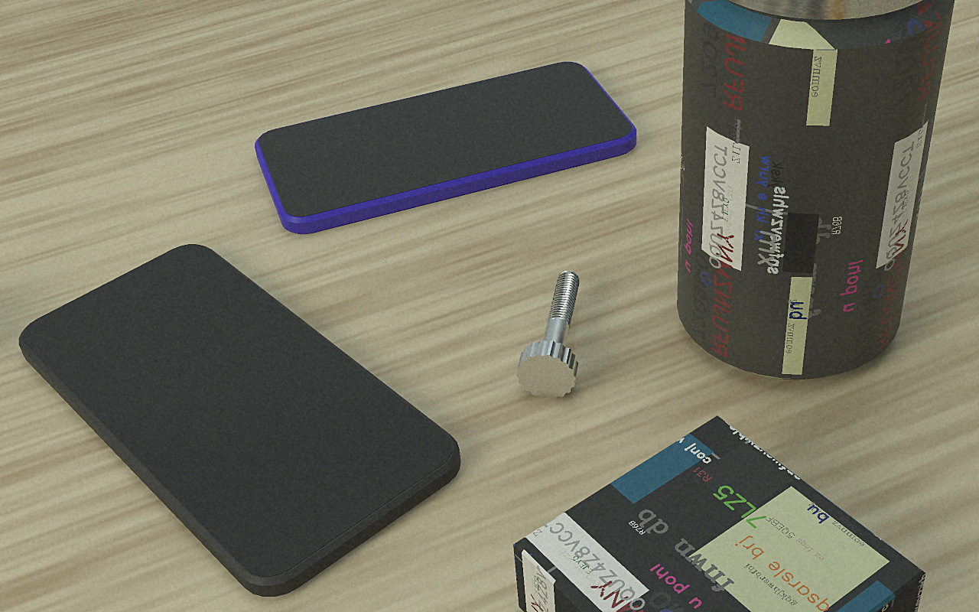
- which one is more distant point (828, 40) or the phone located at (440, 146)
- In terms of distance to the camera, between point (828, 40) and the phone located at (440, 146) the larger belongs to the phone located at (440, 146).
- which one is more distant point (441, 297) or point (831, 449)
- In terms of distance to the camera, between point (441, 297) and point (831, 449) the larger belongs to point (441, 297).
- which one is more distant the bolt located at (550, 355) or point (486, 60)
- In terms of distance to the camera, between the bolt located at (550, 355) and point (486, 60) the larger belongs to point (486, 60).
